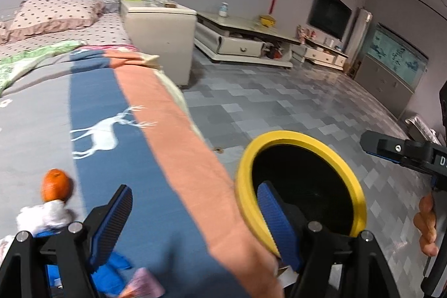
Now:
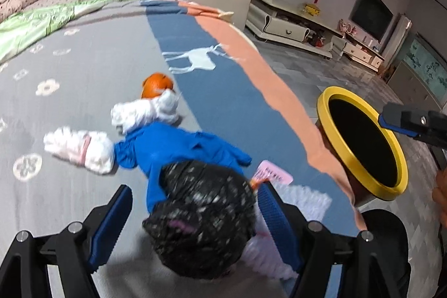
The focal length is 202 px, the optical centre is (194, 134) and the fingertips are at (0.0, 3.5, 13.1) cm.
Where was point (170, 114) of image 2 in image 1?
[58, 221]
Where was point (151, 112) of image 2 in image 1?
[43, 220]
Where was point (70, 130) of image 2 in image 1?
out of view
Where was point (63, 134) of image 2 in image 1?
out of view
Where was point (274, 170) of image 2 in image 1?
[146, 280]
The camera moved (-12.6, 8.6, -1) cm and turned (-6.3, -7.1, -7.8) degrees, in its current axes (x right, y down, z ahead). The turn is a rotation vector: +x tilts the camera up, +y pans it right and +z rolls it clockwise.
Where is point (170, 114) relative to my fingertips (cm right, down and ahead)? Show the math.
Match in image 1: (58, 221)
Lens distortion: too large to triangulate
Estimated depth ≈ 23.1 cm
Right of the camera = (x − centre x) × depth / focal length = (170 − 194) × 23.1 / 202 = -2.7 cm
Down from the camera = (y − centre y) × depth / focal length = (114 − 134) × 23.1 / 202 = -2.3 cm
From the fingertips = (right, down, depth) − fingertips = (-2.7, -2.3, 23.1) − (0.0, 3.5, 13.1) = (-2.7, -5.8, 10.0) cm
Is that point where the fingertips would close? no
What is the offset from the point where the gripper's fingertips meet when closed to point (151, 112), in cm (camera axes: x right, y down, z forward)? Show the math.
Match in image 1: (43, 220)
Lens distortion: too large to triangulate
Estimated depth ≈ 21.9 cm
Right of the camera ≈ -4.8 cm
Down from the camera ≈ -2.5 cm
From the fingertips = (right, down, depth) − fingertips = (-4.8, -2.5, 21.9) − (0.0, 3.5, 13.1) = (-4.8, -6.0, 8.8) cm
Is that point where the fingertips would close? no
